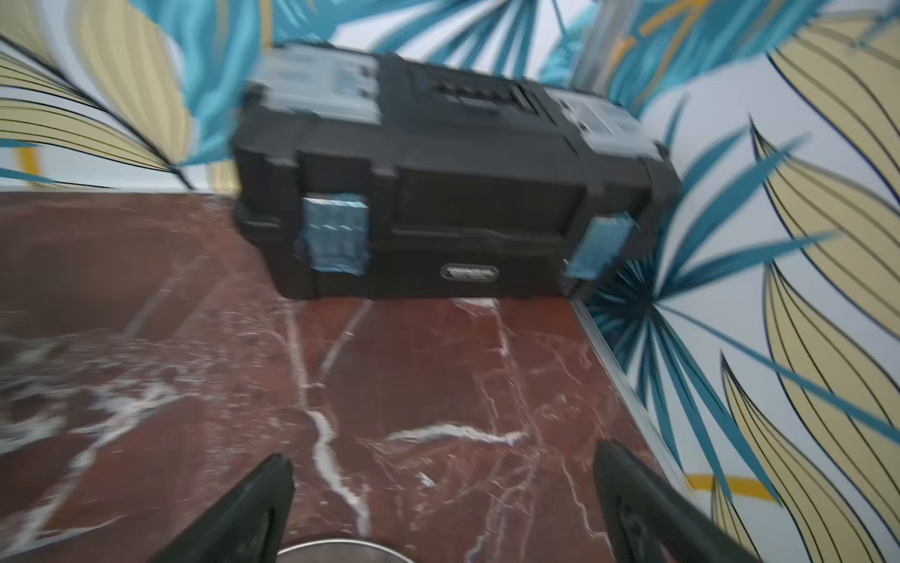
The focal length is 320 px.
How far left/right must the TCP travel to sit in line with the black toolbox near <438, 195>? Use mm.
Left 5 mm.
distance camera the black toolbox near <438, 195>
Use mm.
Roughly 259 mm.
how much up/down does the arm need to go, in the gripper's own frame, to face the black toolbox near <438, 195> straight on
Use mm.
Up 28 mm.
